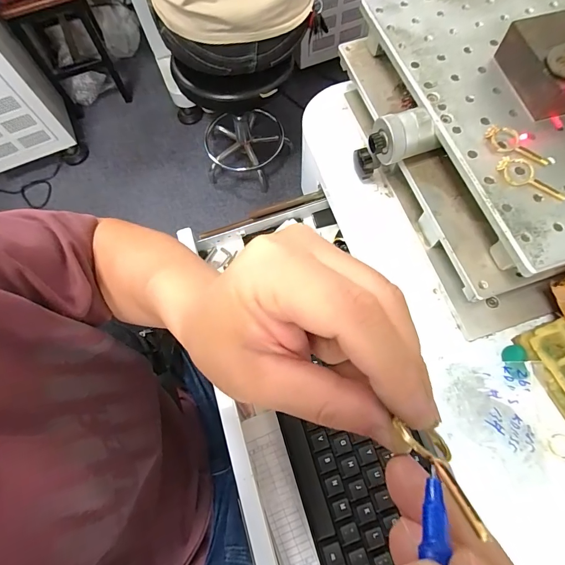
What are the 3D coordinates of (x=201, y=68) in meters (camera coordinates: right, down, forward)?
(-0.209, -0.551, 0.886)

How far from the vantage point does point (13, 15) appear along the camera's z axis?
103.1 cm

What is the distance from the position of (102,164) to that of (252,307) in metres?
1.44

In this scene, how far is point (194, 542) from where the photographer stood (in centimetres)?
41.3

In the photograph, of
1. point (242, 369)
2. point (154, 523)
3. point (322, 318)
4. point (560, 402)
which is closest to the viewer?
point (322, 318)

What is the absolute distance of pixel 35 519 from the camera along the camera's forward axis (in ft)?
0.67

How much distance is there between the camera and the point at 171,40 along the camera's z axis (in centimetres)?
81.0

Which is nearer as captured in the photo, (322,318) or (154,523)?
(322,318)

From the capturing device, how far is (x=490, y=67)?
29.0 centimetres

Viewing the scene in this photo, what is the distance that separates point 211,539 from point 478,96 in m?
0.57

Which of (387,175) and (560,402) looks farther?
(387,175)

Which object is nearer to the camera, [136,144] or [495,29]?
[495,29]

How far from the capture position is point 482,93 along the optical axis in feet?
0.92

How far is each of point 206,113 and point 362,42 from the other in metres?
1.06

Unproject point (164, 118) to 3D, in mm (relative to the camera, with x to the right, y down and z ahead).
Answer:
(-463, -647, 1354)

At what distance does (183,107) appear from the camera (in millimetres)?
1327

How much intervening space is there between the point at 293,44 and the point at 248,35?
0.423 ft

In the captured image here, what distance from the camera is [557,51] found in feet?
0.82

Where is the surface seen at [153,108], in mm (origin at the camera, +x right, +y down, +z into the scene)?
(-515, -697, 1376)

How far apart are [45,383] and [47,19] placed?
169.8 cm

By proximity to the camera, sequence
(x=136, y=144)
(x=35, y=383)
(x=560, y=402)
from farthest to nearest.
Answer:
(x=136, y=144) → (x=560, y=402) → (x=35, y=383)

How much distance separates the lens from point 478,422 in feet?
0.91

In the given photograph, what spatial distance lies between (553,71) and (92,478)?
0.43 metres
